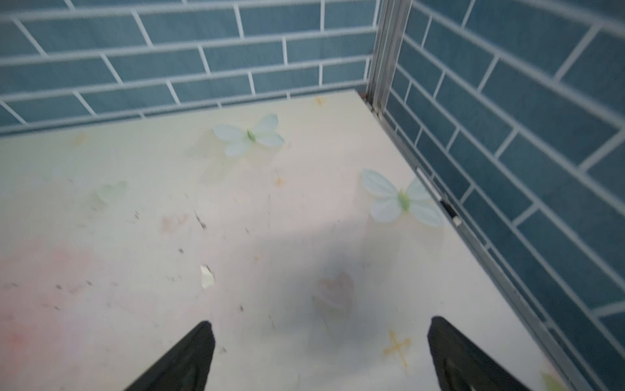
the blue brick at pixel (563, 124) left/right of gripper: Right.
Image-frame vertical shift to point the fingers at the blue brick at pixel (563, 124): Up.
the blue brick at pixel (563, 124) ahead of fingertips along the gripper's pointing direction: 5.7 in.
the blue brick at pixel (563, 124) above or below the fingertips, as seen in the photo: Above.
